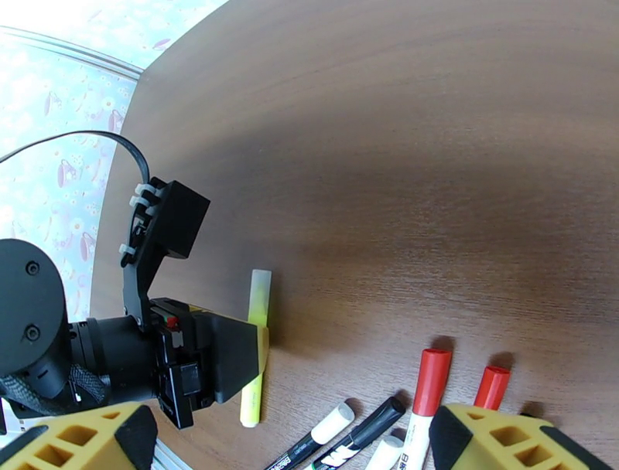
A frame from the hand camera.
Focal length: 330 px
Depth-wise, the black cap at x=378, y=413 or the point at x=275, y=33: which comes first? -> black cap at x=378, y=413
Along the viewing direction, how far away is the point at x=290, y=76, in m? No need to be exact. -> 0.28
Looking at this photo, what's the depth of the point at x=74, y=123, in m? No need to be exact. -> 0.57
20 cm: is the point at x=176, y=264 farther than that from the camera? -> yep
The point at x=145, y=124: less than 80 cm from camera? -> yep
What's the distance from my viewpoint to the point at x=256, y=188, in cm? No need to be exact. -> 29
